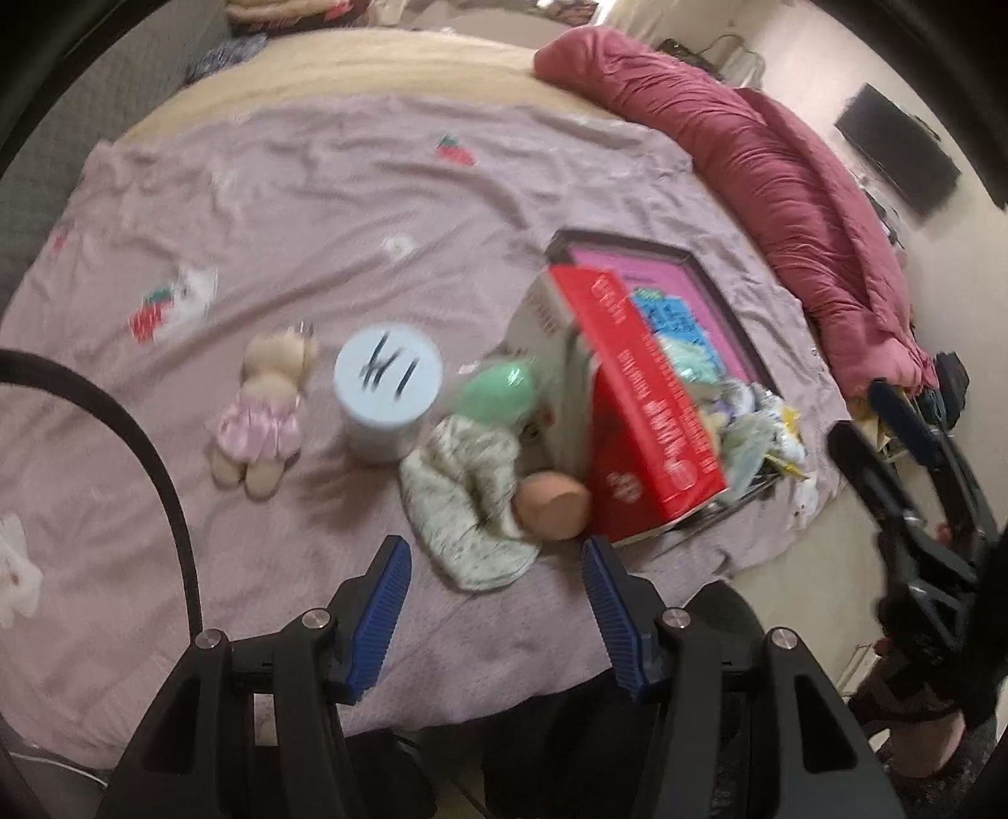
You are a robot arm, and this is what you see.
[request] In this image, is the green ball narrower than 3 cm? (Y/N)
[reply] N
[request] Need depth of the speckled cloth from the camera.
[reply] ~23.6 cm
[request] Of the pink dress and the white jar, which sits deeper in the scene?
[reply] The pink dress
